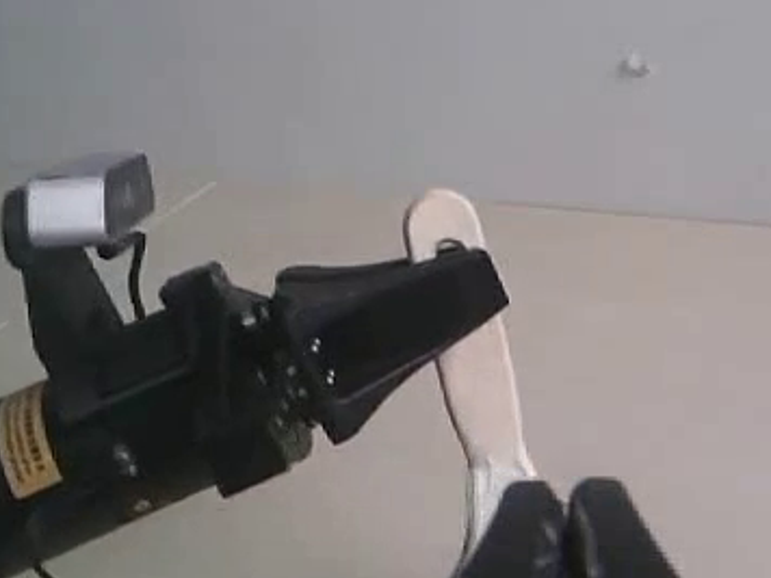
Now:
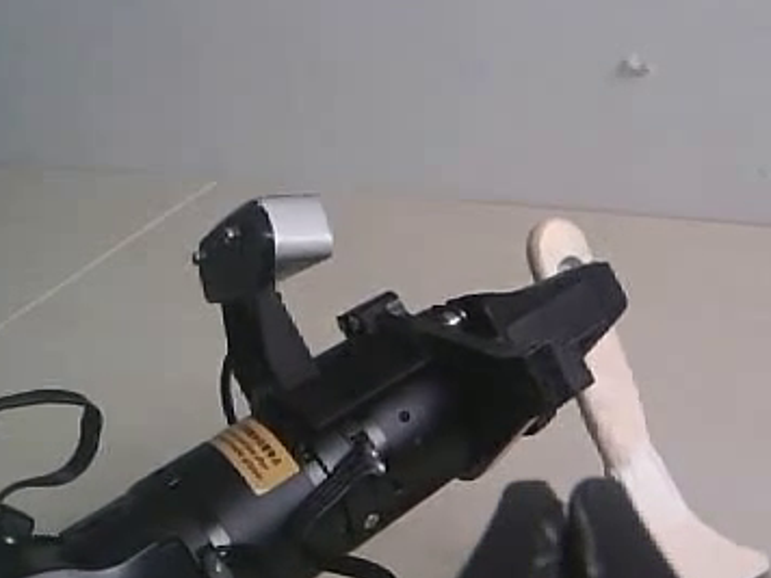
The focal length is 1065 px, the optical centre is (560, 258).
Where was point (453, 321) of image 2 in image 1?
moved
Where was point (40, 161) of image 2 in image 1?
[39, 159]
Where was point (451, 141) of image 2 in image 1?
[450, 141]
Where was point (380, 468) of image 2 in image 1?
moved
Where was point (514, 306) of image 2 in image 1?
moved
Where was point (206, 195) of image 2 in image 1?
[205, 194]
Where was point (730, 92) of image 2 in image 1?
[729, 91]
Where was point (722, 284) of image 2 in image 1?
[720, 284]
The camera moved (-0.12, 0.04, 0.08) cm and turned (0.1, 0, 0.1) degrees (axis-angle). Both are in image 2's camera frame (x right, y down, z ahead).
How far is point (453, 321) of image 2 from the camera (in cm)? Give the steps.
Same point in image 1: it moved, so can't triangulate
Depth by eye ~ 37.5 cm
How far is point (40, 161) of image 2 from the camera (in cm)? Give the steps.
Same point in image 1: (39, 159)
Lens distortion: small
Corrected for the turn = (39, 159) rotated by (-0.1, 0, -0.1) degrees = (39, 162)
Disparity in x = 39 - 40 = -1 px, too small to triangulate
Depth by eye ~ 112.0 cm
